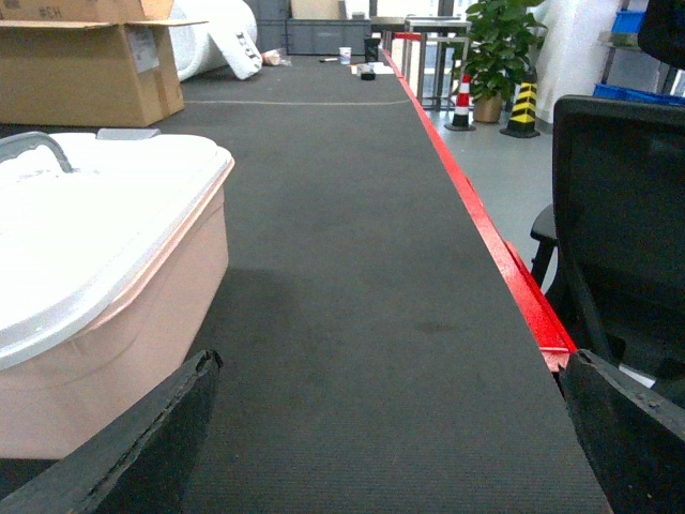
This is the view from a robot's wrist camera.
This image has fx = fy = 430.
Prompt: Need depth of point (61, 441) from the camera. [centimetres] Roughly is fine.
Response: The camera is 28 cm from point (61, 441).

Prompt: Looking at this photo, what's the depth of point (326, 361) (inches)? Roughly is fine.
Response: About 16 in from the camera.

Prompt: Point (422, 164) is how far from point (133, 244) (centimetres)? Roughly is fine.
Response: They're about 74 cm apart.

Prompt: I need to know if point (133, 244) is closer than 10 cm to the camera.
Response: no

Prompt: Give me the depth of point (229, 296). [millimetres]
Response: I'd say 492 mm.

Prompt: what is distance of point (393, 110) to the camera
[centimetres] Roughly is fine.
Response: Somewhere near 135 cm.

